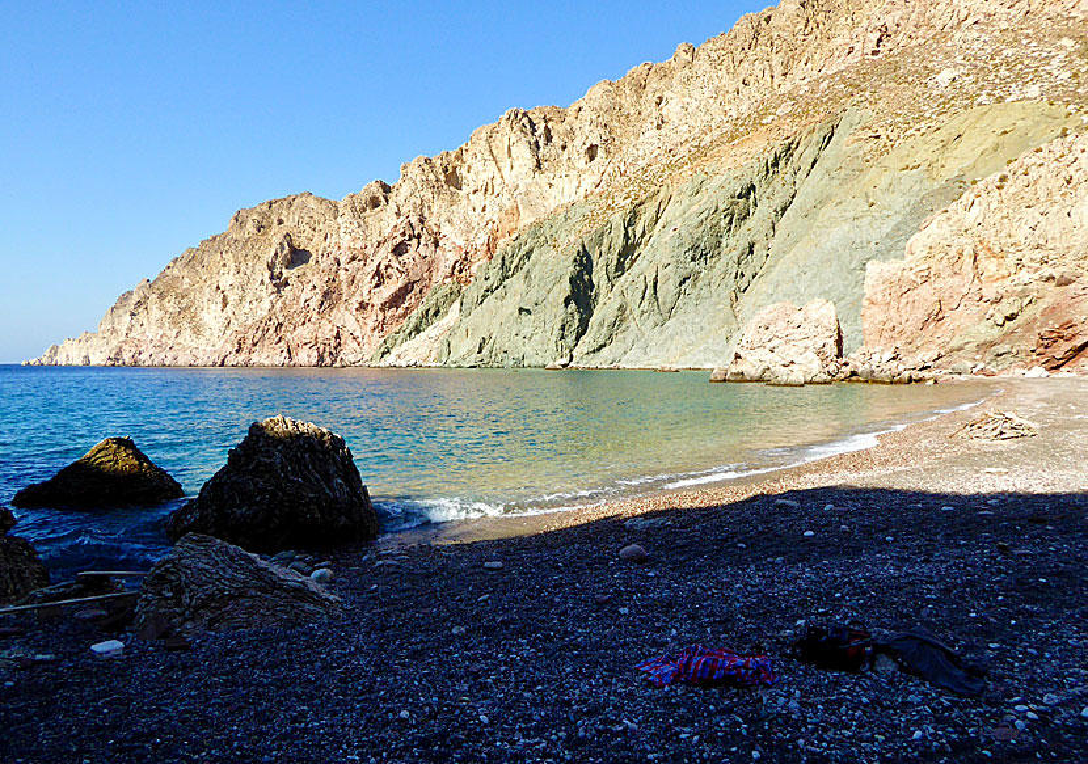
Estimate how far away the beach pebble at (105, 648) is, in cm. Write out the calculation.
Edge pixels: (90, 651), (124, 645)
True span ≈ 33.1 cm
Span in the image = √((124 − 90)² + (651 − 645)²) = 35 px
Focal length ≈ 580 px
Distance = focal length × true span / span in the image = 580 × 33.1 / 35 = 548.5 cm
